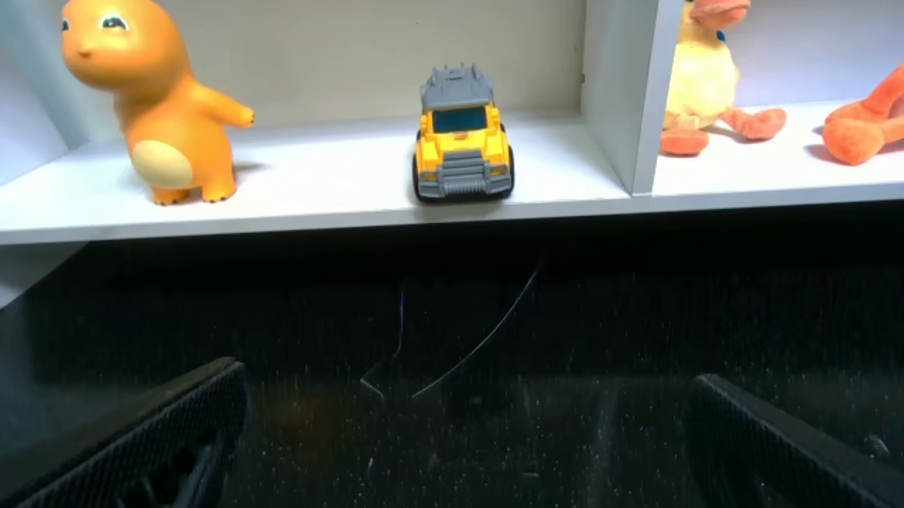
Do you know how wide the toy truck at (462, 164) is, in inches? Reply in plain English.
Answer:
I'd say 2.1 inches.
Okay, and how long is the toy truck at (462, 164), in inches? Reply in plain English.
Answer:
Somewhere around 3.3 inches.
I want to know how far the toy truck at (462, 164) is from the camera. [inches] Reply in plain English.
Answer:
10.5 inches or so.
